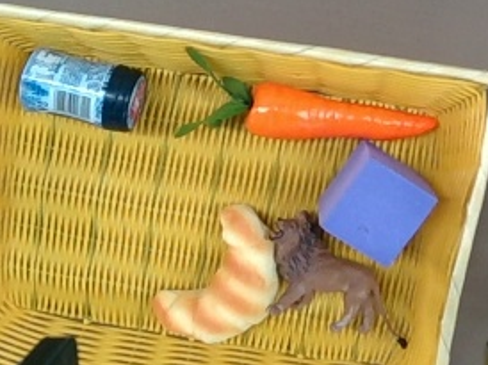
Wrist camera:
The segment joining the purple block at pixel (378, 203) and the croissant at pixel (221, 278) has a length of 14.1 cm.
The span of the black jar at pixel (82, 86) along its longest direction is 8.6 cm.
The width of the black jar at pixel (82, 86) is 4.2 cm.
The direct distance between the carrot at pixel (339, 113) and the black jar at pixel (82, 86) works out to 18.3 cm.
